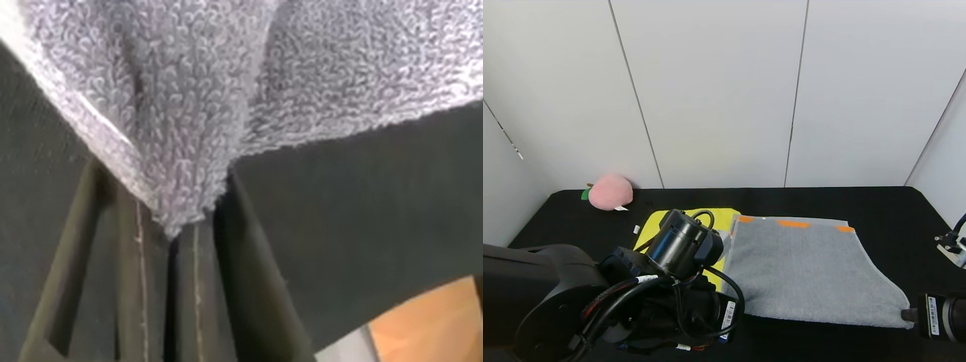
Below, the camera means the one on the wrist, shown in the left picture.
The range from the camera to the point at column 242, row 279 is 3.7 in.
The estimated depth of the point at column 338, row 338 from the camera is 11.1 in.
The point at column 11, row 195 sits 8.6 in from the camera.
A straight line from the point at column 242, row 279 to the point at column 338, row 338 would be 7.9 in long.
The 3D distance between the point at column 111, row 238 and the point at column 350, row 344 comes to 8.8 in.
